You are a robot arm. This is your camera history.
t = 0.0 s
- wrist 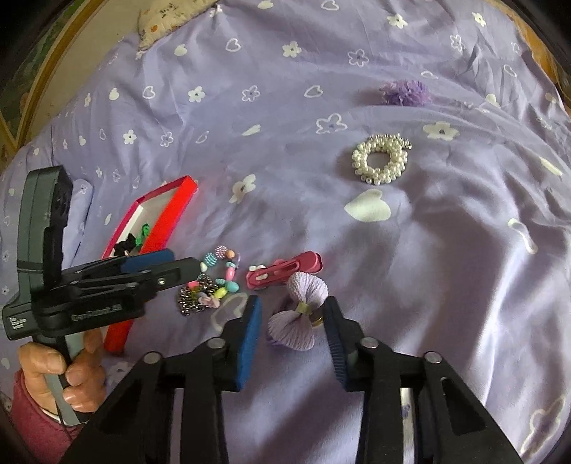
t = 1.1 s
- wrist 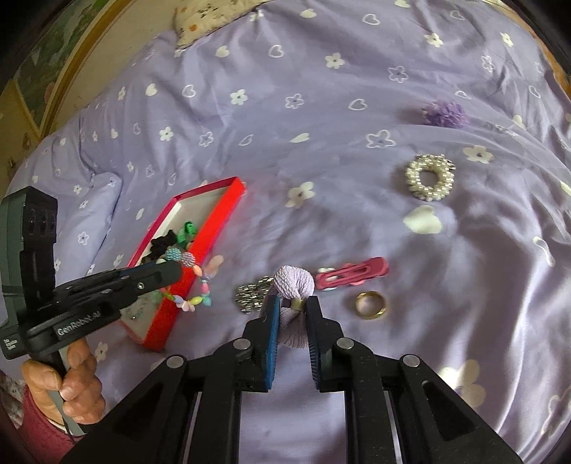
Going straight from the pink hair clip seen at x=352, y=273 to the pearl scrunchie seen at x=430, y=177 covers 0.143 meters.
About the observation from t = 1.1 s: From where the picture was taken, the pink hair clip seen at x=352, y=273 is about 0.174 meters away.
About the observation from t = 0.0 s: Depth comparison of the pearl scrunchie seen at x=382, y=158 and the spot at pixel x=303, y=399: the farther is the pearl scrunchie seen at x=382, y=158.
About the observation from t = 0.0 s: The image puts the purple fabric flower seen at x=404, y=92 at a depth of 0.218 meters.
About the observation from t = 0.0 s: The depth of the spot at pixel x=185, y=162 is 0.397 meters.
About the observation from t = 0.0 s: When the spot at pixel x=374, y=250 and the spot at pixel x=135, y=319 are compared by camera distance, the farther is the spot at pixel x=135, y=319.
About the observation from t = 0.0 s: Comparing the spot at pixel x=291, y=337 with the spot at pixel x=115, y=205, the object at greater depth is the spot at pixel x=115, y=205.
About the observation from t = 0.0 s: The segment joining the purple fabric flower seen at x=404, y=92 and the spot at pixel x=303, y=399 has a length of 0.351 meters.
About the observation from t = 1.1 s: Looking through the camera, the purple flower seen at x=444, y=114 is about 0.222 meters away.
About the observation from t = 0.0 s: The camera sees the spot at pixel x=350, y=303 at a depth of 0.129 meters.
